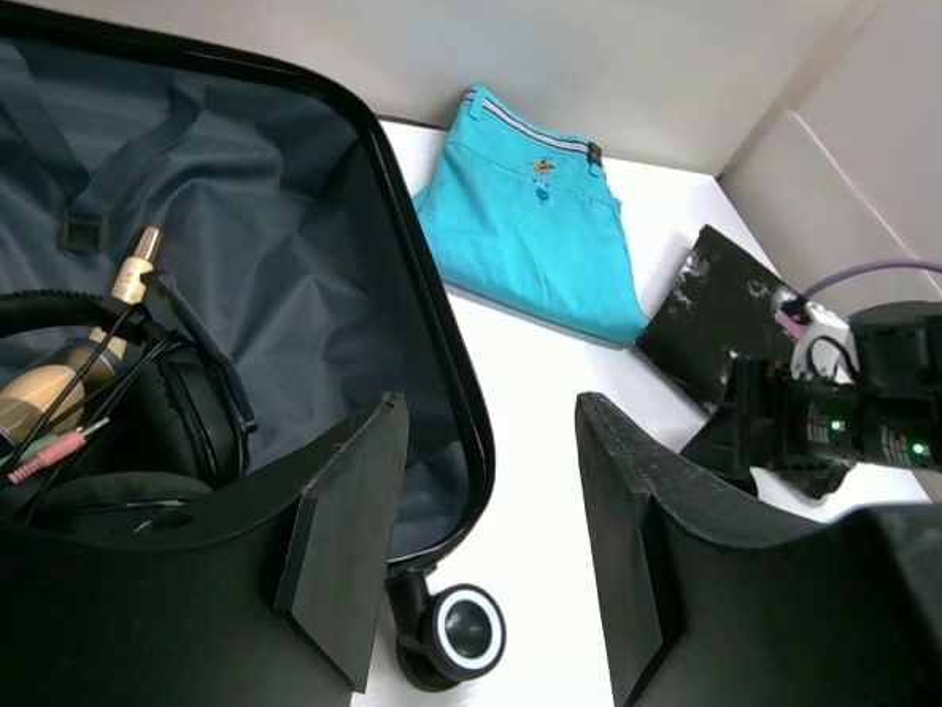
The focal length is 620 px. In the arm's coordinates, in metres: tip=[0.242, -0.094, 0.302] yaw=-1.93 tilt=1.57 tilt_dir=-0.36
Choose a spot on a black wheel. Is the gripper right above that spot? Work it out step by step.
Black wheel: pixel (464, 623)
Where the gripper would land: (281, 654)
Offset right in the image ≈ 0.100 m
Offset up in the image ≈ 0.021 m
Image right, in the arm's axes = (cos(yaw), sin(yaw)) = (cos(-1.93), sin(-1.93)) = (-0.352, -0.936)
Image up, in the arm's axes = (-sin(yaw), cos(yaw)) = (0.936, -0.352)
Move = offset right · image right + offset up · image up = 0.100 · (-0.352, -0.936) + 0.021 · (0.936, -0.352) = (-0.016, -0.101) m
New position = tip + move = (0.242, -0.094) + (-0.016, -0.101) = (0.226, -0.195) m
Distance to move = √((-0.016)² + (-0.101)²) = 0.102 m
Lined up (within 0.02 m)? 0.102 ≥ 0.02, so no
